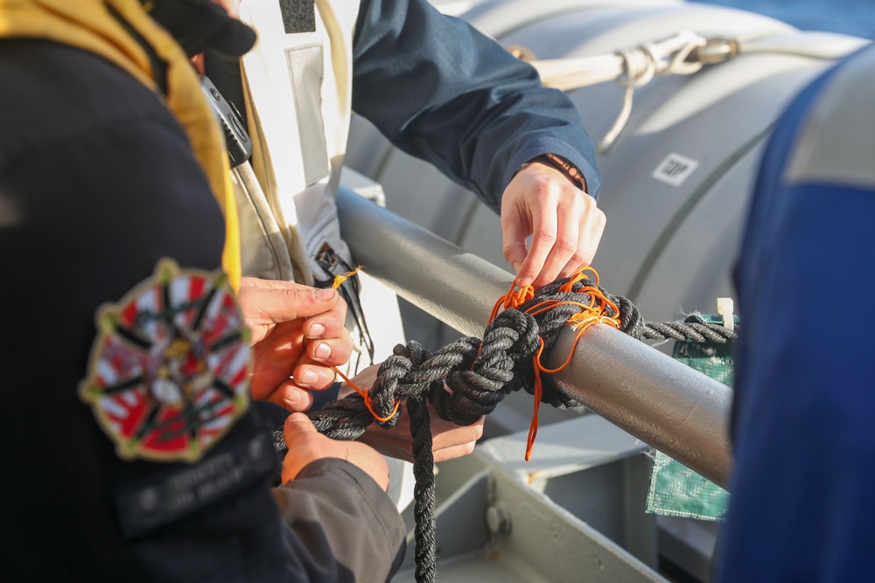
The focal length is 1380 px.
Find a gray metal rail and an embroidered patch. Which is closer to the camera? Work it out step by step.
Gray metal rail: at (597, 357), depth: about 106.9 cm
Embroidered patch: at (170, 365), depth: about 81.3 cm
Depths: 81.3 < 106.9
Closer to the camera: embroidered patch
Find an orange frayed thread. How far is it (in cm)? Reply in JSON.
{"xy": [577, 323], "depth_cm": 110.2}
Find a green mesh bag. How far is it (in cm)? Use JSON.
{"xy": [673, 473], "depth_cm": 125.2}
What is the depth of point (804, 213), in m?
0.733
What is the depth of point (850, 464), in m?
0.717
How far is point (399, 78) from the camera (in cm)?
143.1
